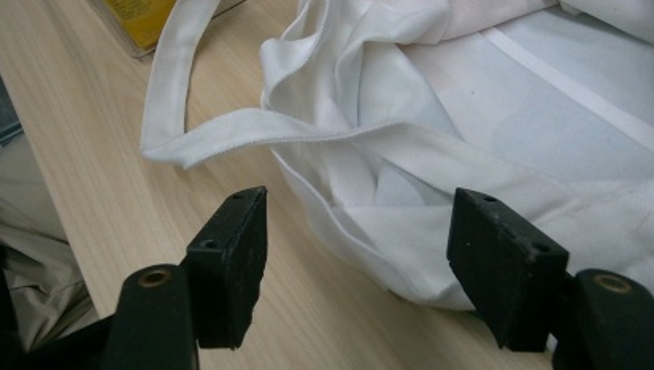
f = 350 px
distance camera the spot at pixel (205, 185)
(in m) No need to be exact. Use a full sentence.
From the lens, the spot at pixel (205, 185) is about 0.20 m away.

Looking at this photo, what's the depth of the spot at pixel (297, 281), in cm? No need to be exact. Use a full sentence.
Along the camera's viewing axis, the spot at pixel (297, 281) is 17 cm out.

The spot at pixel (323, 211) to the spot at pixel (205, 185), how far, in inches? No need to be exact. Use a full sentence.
The distance from the spot at pixel (323, 211) to the spot at pixel (205, 185) is 4 in.

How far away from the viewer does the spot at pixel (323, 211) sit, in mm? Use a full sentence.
The depth of the spot at pixel (323, 211) is 139 mm.

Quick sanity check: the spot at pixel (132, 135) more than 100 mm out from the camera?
Yes

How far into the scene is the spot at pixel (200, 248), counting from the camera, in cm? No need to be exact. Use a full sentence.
The camera is separated from the spot at pixel (200, 248) by 6 cm.

